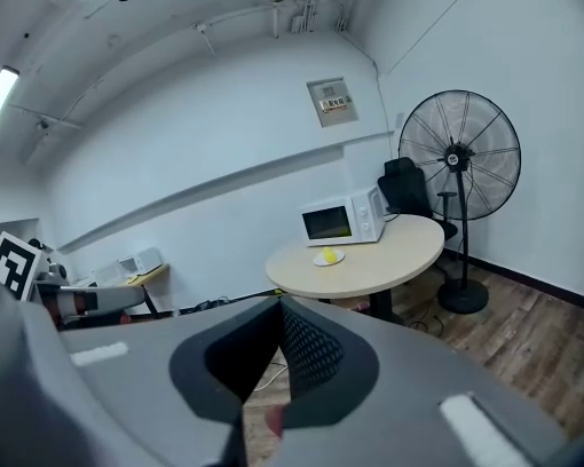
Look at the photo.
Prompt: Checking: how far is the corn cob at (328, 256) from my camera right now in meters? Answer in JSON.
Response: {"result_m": 0.79}

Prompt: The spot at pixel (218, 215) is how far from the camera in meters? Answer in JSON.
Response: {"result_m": 1.83}

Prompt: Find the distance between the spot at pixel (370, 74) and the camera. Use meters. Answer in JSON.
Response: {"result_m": 1.49}

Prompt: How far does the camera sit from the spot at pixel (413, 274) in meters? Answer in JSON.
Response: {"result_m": 0.52}

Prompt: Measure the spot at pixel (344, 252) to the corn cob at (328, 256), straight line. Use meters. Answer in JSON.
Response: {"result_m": 0.12}

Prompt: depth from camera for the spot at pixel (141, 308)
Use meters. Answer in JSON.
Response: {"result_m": 1.98}

